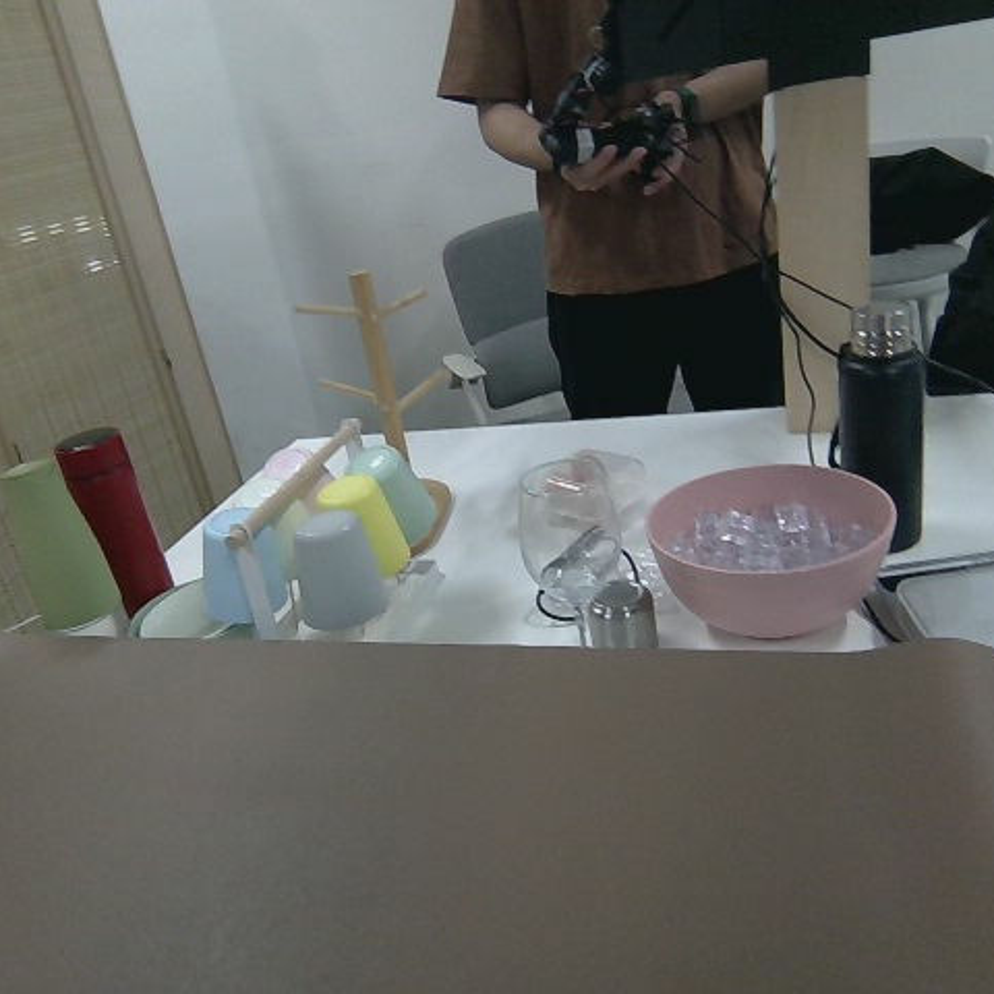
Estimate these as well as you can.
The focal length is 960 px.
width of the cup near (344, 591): 6.8 cm
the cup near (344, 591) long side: 9.9 cm
